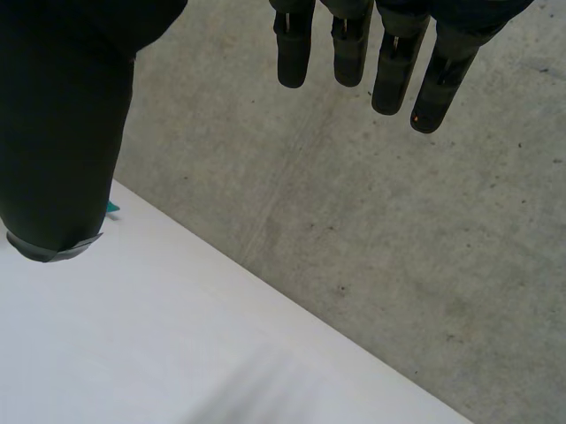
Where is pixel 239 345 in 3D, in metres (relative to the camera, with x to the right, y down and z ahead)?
(-0.055, 0.185, 0.470)

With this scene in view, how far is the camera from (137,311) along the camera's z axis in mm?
436

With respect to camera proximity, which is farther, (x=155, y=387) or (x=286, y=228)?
(x=286, y=228)

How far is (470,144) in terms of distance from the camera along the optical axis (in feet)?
1.932

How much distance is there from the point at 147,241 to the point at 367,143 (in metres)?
0.444

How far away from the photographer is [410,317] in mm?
628

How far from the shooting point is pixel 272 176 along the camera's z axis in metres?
0.719

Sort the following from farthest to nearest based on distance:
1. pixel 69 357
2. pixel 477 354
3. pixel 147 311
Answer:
pixel 477 354 > pixel 147 311 > pixel 69 357

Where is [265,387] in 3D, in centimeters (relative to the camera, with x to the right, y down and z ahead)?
(-1.7, 21.5, 41.8)

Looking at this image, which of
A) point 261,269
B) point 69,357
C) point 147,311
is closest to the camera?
point 69,357

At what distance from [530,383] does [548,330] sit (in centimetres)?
9.3

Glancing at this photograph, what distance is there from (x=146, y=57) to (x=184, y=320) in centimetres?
65.8

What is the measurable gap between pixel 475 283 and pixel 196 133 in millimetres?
628

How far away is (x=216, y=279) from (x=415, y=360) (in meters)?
0.388

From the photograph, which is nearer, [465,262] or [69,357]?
[69,357]

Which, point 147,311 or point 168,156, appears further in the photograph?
point 168,156

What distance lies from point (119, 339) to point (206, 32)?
66.5 centimetres

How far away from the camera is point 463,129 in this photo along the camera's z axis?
1.944 feet

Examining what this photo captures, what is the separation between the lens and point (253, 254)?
2.419ft

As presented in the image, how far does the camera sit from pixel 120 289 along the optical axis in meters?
0.459

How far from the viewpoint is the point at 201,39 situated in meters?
0.775

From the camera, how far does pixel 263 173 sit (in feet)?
2.383

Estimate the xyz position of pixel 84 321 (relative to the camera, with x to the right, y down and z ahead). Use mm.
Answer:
(-213, 123, 376)
